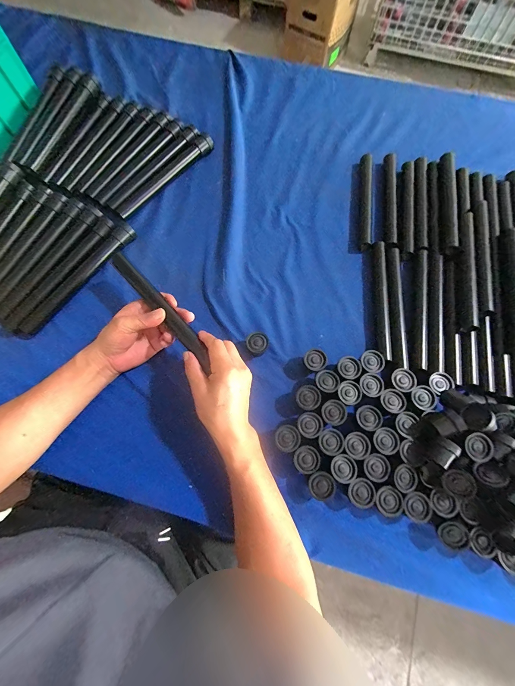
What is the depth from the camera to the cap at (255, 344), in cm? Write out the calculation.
Edge pixels: (257, 331), (257, 356)
Physical size parallel to the image plane ≈ 4.0 cm
Apparent size = 356 - 331 = 25 px
Focal length ≈ 270 px
Depth = focal length · physical size / apparent size = 270 · 4.0 / 25 = 43.2 cm
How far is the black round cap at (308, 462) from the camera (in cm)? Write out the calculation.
Edge pixels: (307, 445), (307, 475)
Physical size parallel to the image plane ≈ 4.3 cm
Apparent size = 475 - 445 = 30 px
Depth = focal length · physical size / apparent size = 270 · 4.3 / 30 = 38.7 cm
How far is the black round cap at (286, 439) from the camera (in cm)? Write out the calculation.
Edge pixels: (287, 424), (287, 453)
Physical size parallel to the image plane ≈ 4.3 cm
Apparent size = 453 - 424 = 29 px
Depth = focal length · physical size / apparent size = 270 · 4.3 / 29 = 40.0 cm
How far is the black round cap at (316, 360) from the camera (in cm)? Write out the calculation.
Edge pixels: (303, 360), (327, 360)
Physical size parallel to the image plane ≈ 3.9 cm
Apparent size = 327 - 303 = 24 px
Depth = focal length · physical size / apparent size = 270 · 3.9 / 24 = 43.9 cm
